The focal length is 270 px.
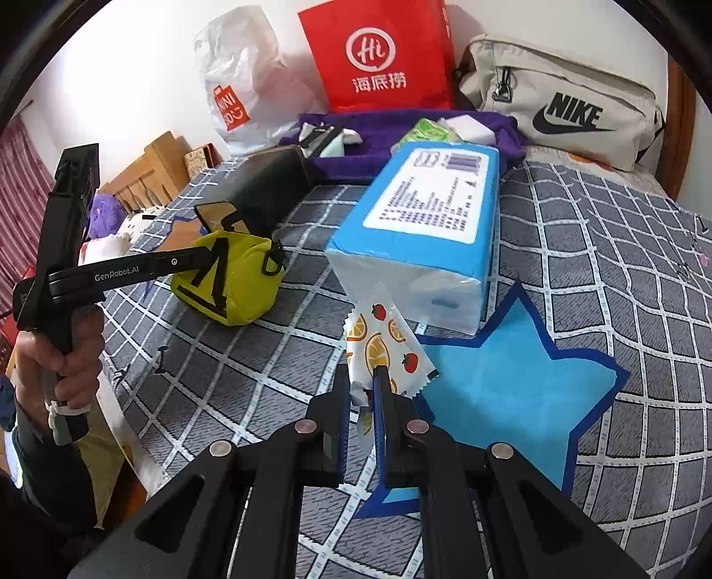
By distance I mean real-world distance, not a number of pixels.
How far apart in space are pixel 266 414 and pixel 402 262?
12.3 cm

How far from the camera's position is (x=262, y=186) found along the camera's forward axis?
0.25m

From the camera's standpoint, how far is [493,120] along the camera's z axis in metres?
0.29

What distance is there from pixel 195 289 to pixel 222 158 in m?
0.82

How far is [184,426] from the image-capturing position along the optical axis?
6.19 inches

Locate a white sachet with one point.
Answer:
(378, 339)

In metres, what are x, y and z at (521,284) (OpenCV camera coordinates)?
(0.113, -0.013, 0.171)

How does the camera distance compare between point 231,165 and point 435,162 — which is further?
point 231,165

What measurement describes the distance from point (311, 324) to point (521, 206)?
8.64 inches

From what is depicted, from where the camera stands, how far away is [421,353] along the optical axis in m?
0.14

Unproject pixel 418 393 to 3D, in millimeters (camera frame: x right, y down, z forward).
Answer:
(31, 49, 142)

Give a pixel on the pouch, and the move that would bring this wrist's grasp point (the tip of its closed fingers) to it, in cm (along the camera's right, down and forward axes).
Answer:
(236, 285), offset (-8.9, -4.9, 4.9)

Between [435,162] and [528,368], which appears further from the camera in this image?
[435,162]

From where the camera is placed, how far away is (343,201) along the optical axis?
28.0 centimetres

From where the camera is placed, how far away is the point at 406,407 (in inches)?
3.61

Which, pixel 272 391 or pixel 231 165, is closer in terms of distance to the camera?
pixel 272 391

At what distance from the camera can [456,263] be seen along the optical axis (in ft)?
0.41

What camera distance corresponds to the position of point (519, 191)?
0.24 metres

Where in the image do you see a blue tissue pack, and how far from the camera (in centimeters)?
[427, 223], 14.3 centimeters
